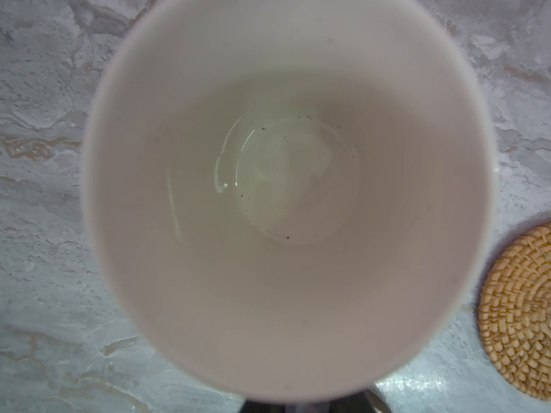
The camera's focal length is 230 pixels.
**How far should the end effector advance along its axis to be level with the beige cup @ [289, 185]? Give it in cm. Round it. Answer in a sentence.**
The remaining forward travel before the fingers are even with the beige cup @ [289, 185] is 6 centimetres.

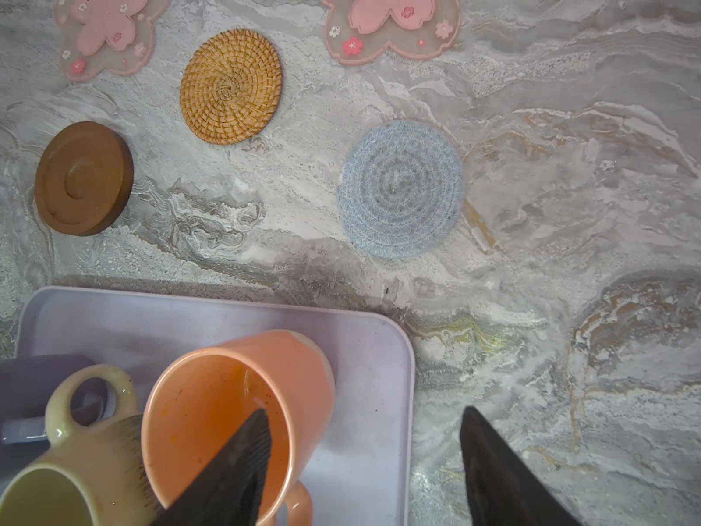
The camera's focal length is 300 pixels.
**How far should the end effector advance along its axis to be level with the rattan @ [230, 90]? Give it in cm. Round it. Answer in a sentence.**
The remaining forward travel before the fingers are even with the rattan @ [230, 90] is 26 centimetres.

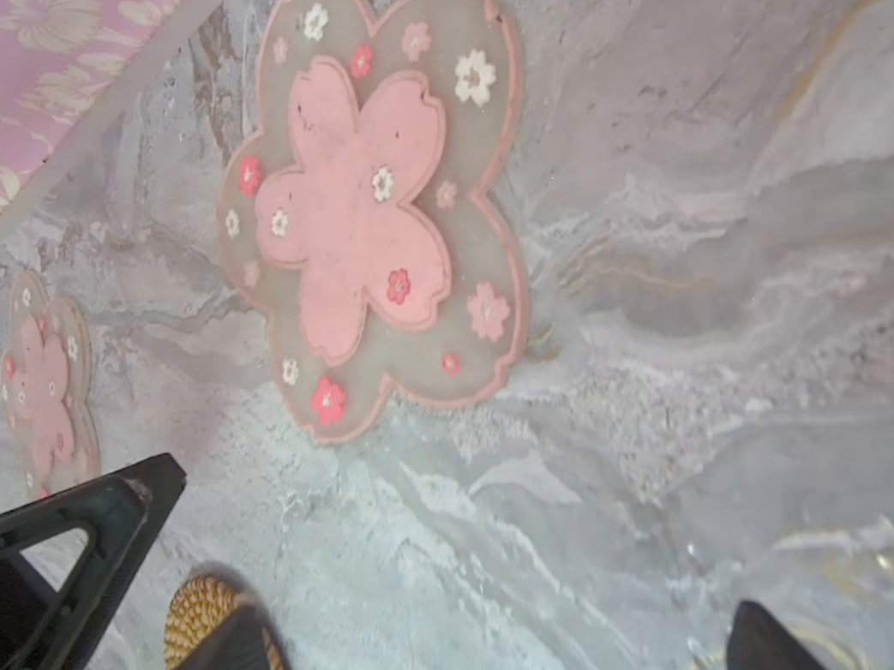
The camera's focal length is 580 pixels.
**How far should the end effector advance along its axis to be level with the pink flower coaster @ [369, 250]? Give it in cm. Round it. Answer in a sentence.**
The remaining forward travel before the fingers are even with the pink flower coaster @ [369, 250] is 12 centimetres.

